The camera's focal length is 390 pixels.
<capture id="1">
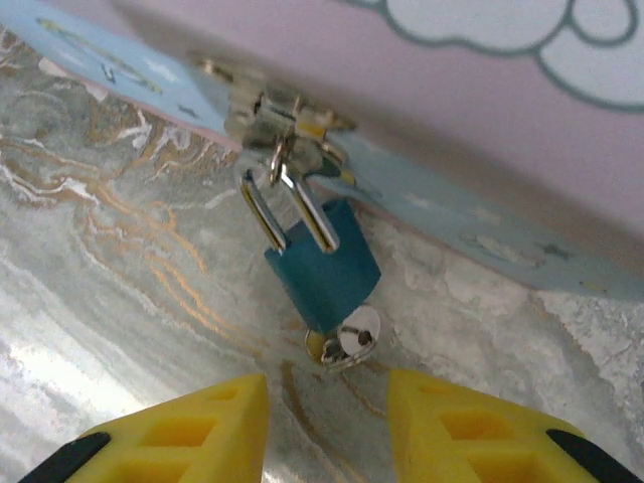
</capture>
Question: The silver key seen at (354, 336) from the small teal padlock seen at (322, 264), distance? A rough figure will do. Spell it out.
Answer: thirty-two millimetres

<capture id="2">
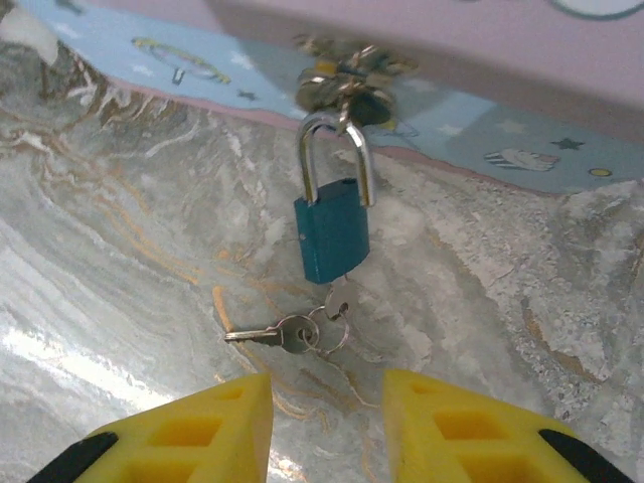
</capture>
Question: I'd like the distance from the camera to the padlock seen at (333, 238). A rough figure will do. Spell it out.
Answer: one hundred fifteen millimetres

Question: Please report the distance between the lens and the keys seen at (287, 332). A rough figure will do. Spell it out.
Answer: one hundred thirty-one millimetres

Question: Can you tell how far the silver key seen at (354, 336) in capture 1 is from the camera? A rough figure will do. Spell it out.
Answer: one hundred eleven millimetres

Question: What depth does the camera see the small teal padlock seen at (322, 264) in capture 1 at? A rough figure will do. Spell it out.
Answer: eighty-nine millimetres

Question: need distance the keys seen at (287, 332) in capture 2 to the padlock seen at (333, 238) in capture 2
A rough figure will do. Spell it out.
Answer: thirty-eight millimetres

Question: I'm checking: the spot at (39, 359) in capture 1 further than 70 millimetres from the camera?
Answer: yes

